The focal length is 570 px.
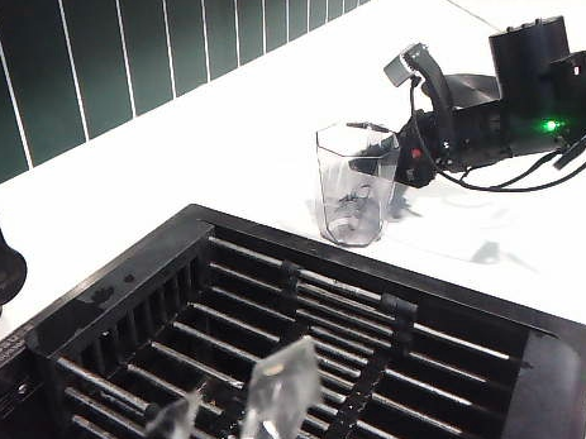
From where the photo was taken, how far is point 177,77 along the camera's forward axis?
730mm

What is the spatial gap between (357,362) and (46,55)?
41.3cm

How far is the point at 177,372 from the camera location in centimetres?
51.6

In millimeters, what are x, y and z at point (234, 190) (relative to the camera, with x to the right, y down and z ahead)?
(-67, -33, 652)

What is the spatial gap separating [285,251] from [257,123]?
323 mm

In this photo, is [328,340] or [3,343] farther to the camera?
[328,340]

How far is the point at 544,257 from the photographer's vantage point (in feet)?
1.82

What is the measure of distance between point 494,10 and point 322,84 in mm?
616

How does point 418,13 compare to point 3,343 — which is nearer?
point 3,343

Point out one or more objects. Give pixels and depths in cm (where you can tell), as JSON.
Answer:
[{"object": "sink", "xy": [542, 338], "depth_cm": 44.8}, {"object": "white counter", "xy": [233, 137], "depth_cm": 77.7}, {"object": "black drying rack", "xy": [282, 338]}, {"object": "clear faceted mug", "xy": [355, 184]}]

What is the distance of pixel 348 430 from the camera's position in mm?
456

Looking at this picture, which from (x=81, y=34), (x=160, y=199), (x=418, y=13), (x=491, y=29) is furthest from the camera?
(x=418, y=13)

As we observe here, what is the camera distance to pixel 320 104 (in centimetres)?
88.1

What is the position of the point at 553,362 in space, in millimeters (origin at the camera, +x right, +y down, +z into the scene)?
(187, 102, 427)

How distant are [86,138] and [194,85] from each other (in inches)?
7.72

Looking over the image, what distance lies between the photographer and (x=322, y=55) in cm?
103.6

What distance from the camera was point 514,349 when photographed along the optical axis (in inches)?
18.31

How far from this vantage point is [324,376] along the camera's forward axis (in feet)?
1.66
